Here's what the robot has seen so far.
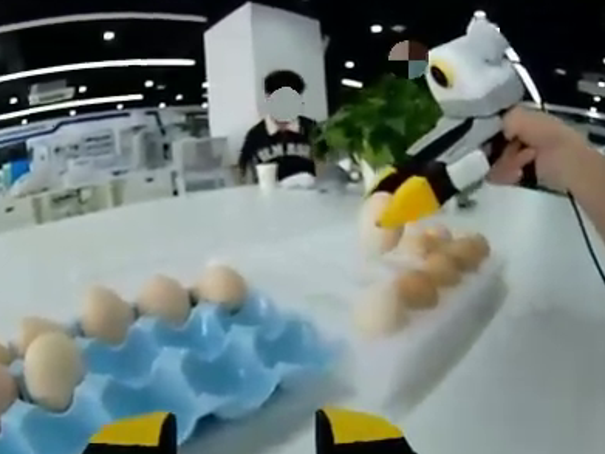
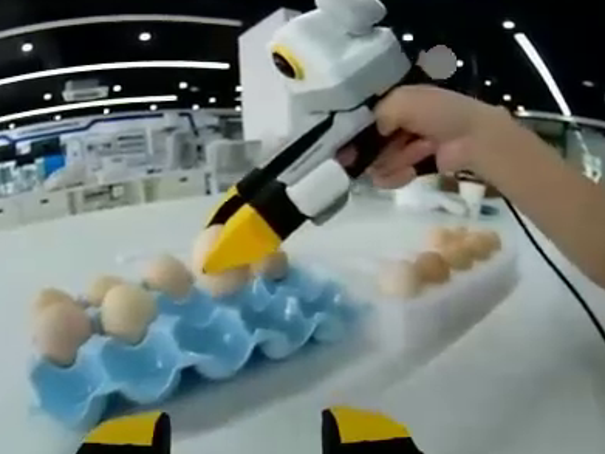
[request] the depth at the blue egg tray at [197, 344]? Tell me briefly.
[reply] 0.19 meters from the camera.
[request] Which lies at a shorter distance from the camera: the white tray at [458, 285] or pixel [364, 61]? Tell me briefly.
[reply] That's pixel [364, 61].
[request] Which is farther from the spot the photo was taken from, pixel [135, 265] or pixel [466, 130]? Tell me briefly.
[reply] Pixel [135, 265] is the more distant one.
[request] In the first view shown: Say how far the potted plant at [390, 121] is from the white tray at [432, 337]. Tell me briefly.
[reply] I get 0.61 meters.
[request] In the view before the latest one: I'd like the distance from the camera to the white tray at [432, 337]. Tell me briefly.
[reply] Around 0.21 meters.
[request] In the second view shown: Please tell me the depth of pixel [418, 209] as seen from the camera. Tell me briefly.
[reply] Depth: 0.83 meters.
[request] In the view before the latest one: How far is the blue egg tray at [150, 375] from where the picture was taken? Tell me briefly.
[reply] Around 0.15 meters.
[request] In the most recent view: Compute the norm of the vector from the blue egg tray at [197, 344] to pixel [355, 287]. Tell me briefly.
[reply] Close to 0.14 meters.
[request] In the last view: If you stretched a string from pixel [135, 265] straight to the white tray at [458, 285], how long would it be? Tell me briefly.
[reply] Estimated: 0.40 meters.
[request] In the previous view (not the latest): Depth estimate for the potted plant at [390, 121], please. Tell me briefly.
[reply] Roughly 0.72 meters.
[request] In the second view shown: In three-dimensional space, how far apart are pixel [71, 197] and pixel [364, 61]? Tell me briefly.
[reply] About 2.77 meters.
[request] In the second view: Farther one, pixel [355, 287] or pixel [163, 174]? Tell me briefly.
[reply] Pixel [163, 174], I'd say.
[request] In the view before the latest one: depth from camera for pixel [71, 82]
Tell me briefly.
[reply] 4.15 meters from the camera.
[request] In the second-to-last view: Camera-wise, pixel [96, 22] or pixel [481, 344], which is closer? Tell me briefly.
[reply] Closer: pixel [481, 344]
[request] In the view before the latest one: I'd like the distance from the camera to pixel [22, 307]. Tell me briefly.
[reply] Pixel [22, 307] sits about 0.27 meters away.
